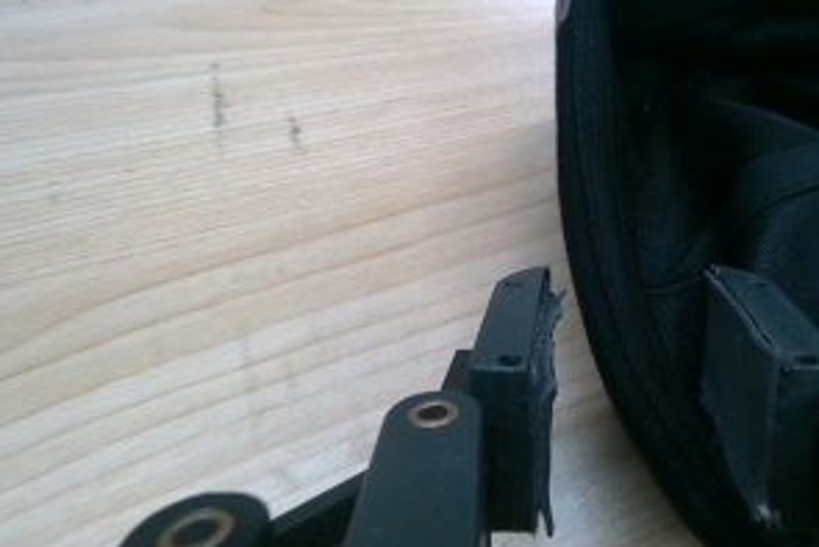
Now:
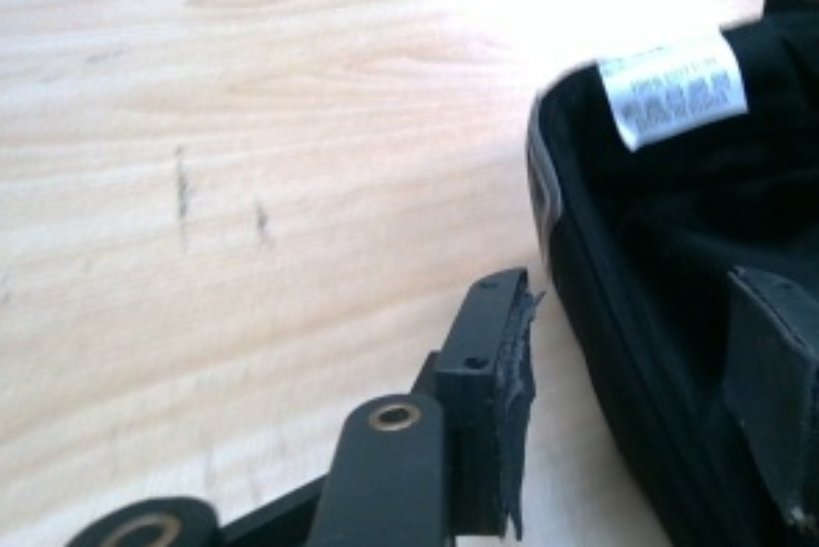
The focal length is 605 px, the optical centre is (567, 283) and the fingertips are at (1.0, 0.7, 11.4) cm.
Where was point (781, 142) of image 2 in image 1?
out of view
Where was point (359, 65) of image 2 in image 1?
out of view
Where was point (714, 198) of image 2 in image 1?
[769, 85]
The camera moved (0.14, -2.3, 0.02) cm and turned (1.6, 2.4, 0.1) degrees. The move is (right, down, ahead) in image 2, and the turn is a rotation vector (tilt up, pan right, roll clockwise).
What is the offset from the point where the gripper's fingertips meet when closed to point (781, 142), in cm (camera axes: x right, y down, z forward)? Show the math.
Same point in image 1: out of view, so can't triangulate
Depth ≈ 15.9 cm
Right of the camera = (x − centre x) × depth ÷ focal length = (781 − 567) × 15.9 ÷ 605 = 5.6 cm
Down from the camera = (y − centre y) × depth ÷ focal length = (142 − 283) × 15.9 ÷ 605 = -3.7 cm
From the fingertips = (right, down, depth) − fingertips = (5.6, -3.7, 15.9) − (1.0, 0.7, 11.4) = (4.6, -4.4, 4.5) cm
Between the fingers? no
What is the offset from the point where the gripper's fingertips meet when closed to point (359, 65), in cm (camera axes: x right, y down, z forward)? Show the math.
Same point in image 1: out of view, so can't triangulate
Depth ≈ 22.2 cm
Right of the camera = (x − centre x) × depth ÷ focal length = (359 − 567) × 22.2 ÷ 605 = -7.6 cm
Down from the camera = (y − centre y) × depth ÷ focal length = (65 − 283) × 22.2 ÷ 605 = -8.0 cm
From the fingertips = (right, down, depth) − fingertips = (-7.6, -8.0, 22.2) − (1.0, 0.7, 11.4) = (-8.6, -8.7, 10.8) cm
Between the fingers? no
